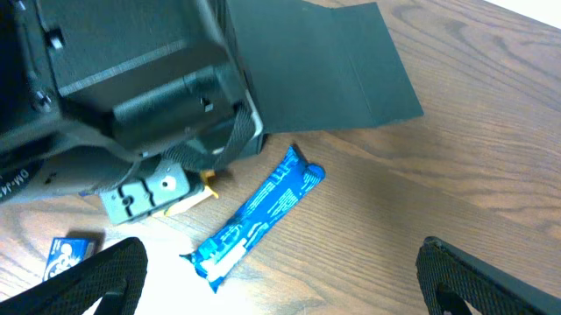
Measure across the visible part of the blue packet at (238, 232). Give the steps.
Actual size: about 17.2 cm
Endpoints: (198, 274), (308, 163)
Apparent size = sqrt((308 - 198)^2 + (274 - 163)^2) = 156 px
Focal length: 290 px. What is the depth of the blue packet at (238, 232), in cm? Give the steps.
Distance from the camera = focal length * actual size / apparent size = 290 * 17.2 / 156 = 32.0 cm
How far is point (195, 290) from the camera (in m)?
0.322
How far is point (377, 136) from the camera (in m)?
0.391
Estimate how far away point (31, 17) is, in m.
0.095
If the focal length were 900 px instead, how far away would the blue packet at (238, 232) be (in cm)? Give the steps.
Distance from the camera = focal length * actual size / apparent size = 900 * 17.2 / 156 = 99.2 cm
